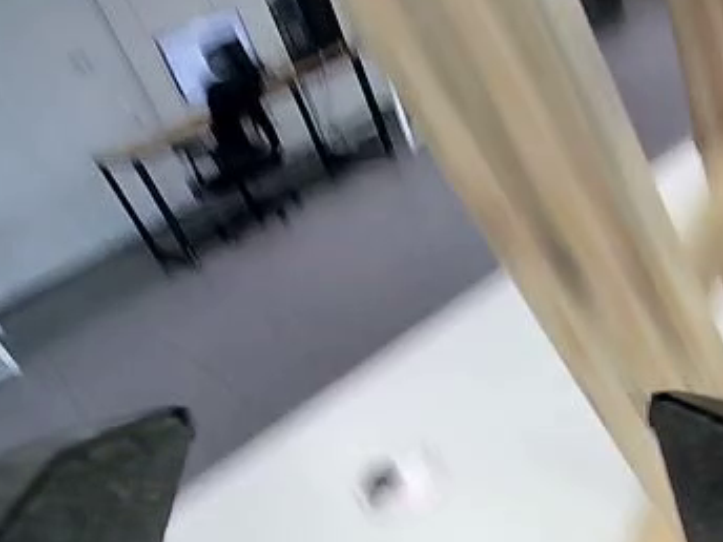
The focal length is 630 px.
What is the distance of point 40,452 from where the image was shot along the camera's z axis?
0.223 feet

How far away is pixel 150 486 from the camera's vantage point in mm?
84

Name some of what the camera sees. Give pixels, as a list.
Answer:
- stool legs [522,213]

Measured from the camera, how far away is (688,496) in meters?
0.08

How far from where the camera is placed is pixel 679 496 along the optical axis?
0.282ft
